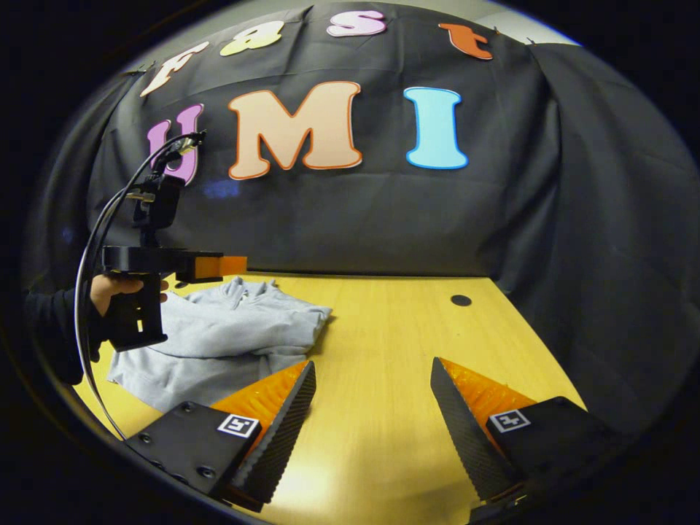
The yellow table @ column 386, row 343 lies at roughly 408mm from the camera.
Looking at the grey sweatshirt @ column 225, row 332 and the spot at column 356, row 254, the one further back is the spot at column 356, row 254.
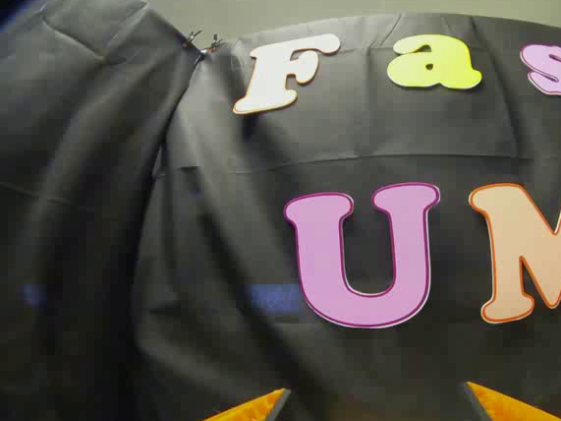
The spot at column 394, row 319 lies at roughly 555mm from the camera.
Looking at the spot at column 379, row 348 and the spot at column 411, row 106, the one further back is the spot at column 411, row 106.
